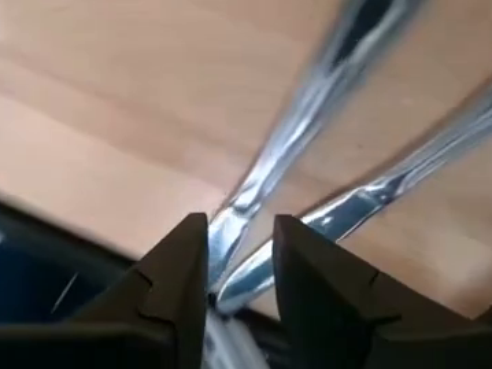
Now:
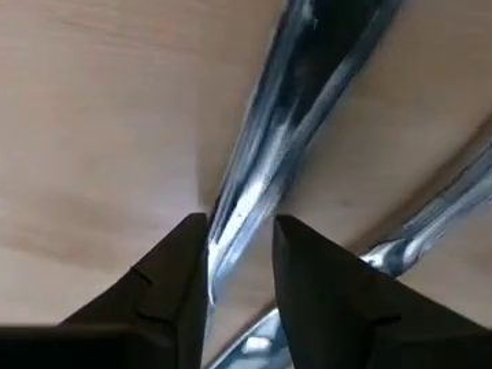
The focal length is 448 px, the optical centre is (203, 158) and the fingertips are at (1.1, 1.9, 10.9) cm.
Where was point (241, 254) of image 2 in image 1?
[283, 175]
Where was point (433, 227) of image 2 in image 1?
[421, 168]
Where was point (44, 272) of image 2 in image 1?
[139, 169]
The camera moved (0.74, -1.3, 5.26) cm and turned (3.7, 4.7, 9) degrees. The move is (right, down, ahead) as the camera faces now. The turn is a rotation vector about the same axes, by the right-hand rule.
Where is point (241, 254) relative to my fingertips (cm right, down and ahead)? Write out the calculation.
Match in image 1: (283, 175)
Lens distortion: small
Without the rotation = (283, 175) rotated by (-3.7, -4.7, -9) degrees = (250, 194)
Disparity in y = 194 - 254 = -60 px
Pixels from centre = 194 - 158 = 36 px
Depth = (focal length * move down - pixels from centre * move ahead) / disparity = (448 * (-1.3) - 36 * 5.26) / (-60) = (-582.4 - 189.36) / (-60) = -771.76 / (-60) = 12.9 cm
Right of the camera = (x - centre x) * depth / focal length = (241 - 203) * 12.9 / 448 = 1.1 cm
Down from the camera = (y - centre y) * depth / focal length = (254 - 158) * 12.9 / 448 = 2.8 cm
Offset = (right, down, depth) - fingertips = (1.1, 2.8, 12.9) - (1.1, 1.9, 10.9) = (0.0, 0.9, 2.0) cm
Would closing now pinch that exact spot? maybe
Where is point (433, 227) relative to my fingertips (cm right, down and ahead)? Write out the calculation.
Match in image 1: (421, 168)
Lens distortion: small
Without the rotation = (421, 168) rotated by (-3.7, -4.7, -9) degrees = (379, 166)
Disparity in y = 166 - 227 = -61 px
Pixels from centre = 166 - 158 = 8 px
Depth = (focal length * move down - pixels from centre * move ahead) / disparity = (448 * (-1.3) - 8 * 5.26) / (-61) = (-582.4 - 42.08) / (-61) = -624.48 / (-61) = 10.2 cm
Right of the camera = (x - centre x) * depth / focal length = (433 - 203) * 10.2 / 448 = 5.2 cm
Down from the camera = (y - centre y) * depth / focal length = (227 - 158) * 10.2 / 448 = 1.6 cm
Offset = (right, down, depth) - fingertips = (5.2, 1.6, 10.2) - (1.1, 1.9, 10.9) = (4.1, -0.3, -0.7) cm
Would closing now pinch that exact spot? maybe
